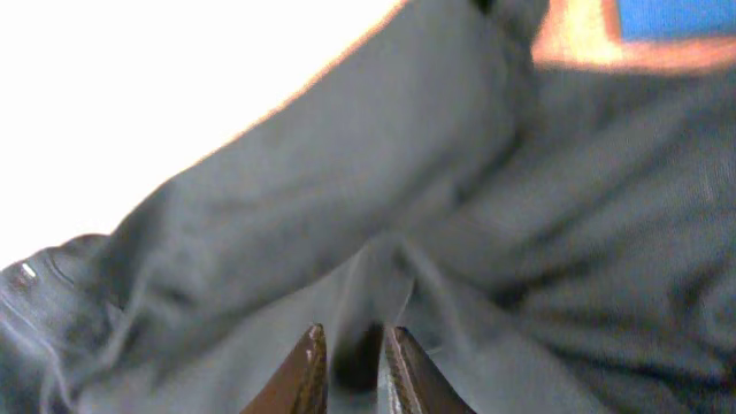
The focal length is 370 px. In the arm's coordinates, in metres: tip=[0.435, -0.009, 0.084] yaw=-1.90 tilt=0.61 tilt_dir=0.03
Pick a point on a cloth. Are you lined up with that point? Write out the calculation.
Cloth: pixel (478, 200)
Where the gripper would land if it went straight down: (406, 304)
Offset right in the picture: about 0.033 m
Offset up in the picture: about 0.047 m
Picture right, in the arm's axes = (cos(yaw), sin(yaw)) = (cos(-1.90), sin(-1.90)) = (-0.323, -0.946)
Picture up, in the arm's axes = (-sin(yaw), cos(yaw)) = (0.946, -0.323)
Move = offset right * picture right + offset up * picture up = 0.033 * (-0.323, -0.946) + 0.047 * (0.946, -0.323) = (0.034, -0.046) m
Target = tip + move = (0.435, -0.009) + (0.034, -0.046) = (0.469, -0.055) m
Distance to move = sqrt(0.034^2 + (-0.046)^2) = 0.057 m
Lined up (within 0.02 m)? 0.057 >= 0.02, so no
